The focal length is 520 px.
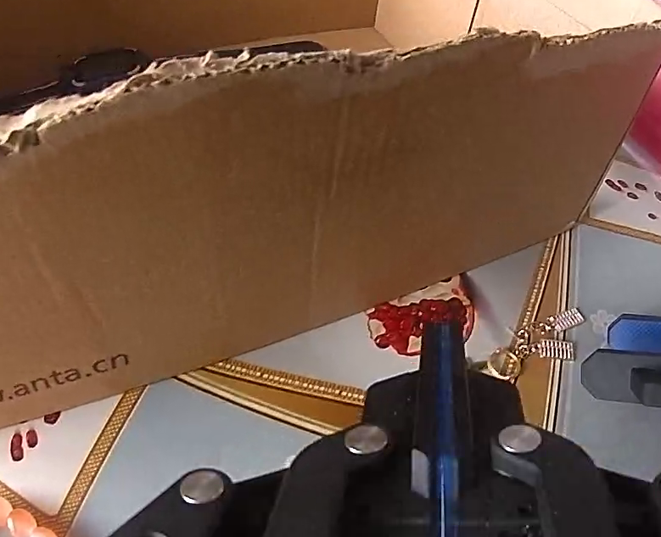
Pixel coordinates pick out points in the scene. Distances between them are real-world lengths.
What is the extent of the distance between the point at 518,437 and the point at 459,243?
0.383ft

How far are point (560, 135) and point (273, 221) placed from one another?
10.4 centimetres

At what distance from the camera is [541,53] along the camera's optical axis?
126mm

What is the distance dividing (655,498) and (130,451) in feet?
0.49

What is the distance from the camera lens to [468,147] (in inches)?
5.72

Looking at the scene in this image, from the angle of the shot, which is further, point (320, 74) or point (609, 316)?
point (609, 316)

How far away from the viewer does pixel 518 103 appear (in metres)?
0.14

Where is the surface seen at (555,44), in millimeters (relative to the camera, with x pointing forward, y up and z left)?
(126, 63, -61)

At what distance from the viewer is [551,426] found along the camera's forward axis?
0.548ft

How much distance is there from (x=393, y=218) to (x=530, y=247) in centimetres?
9.7

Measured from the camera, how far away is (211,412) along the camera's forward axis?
166 mm

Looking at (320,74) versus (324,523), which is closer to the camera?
(324,523)

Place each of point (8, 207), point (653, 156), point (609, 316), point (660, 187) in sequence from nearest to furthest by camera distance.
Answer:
point (8, 207) → point (609, 316) → point (660, 187) → point (653, 156)

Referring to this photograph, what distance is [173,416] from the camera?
164mm

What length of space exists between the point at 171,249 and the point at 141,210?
0.02 meters

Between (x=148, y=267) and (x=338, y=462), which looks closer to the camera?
(x=338, y=462)

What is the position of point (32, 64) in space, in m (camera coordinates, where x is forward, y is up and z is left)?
(0.260, 0.113, 0.187)

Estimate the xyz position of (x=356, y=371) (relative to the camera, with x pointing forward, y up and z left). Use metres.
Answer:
(0.179, -0.036, -0.008)

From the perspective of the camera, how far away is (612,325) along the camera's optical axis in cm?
18.3

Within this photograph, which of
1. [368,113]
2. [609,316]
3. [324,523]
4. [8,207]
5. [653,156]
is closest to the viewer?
[324,523]

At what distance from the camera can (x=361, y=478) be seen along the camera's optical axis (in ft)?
0.27

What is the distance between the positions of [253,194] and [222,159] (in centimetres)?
1.5

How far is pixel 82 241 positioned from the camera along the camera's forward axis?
11.1cm
